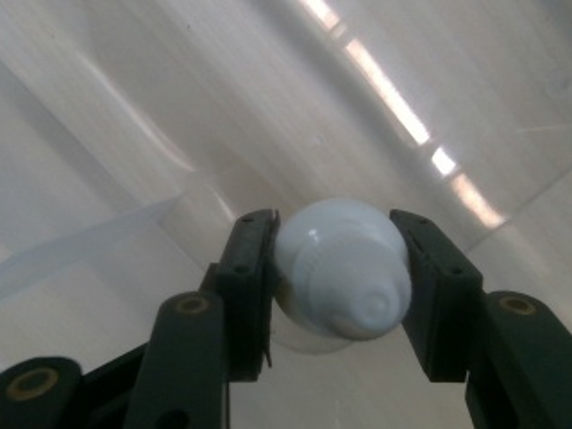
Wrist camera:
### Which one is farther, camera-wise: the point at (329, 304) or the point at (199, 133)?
The point at (199, 133)

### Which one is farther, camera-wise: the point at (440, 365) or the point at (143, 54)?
The point at (143, 54)

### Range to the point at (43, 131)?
15.3cm

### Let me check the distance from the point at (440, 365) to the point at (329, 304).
2.7cm

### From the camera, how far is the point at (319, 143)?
15.0cm

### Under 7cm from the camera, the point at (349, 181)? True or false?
False

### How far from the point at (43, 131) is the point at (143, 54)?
5.0cm

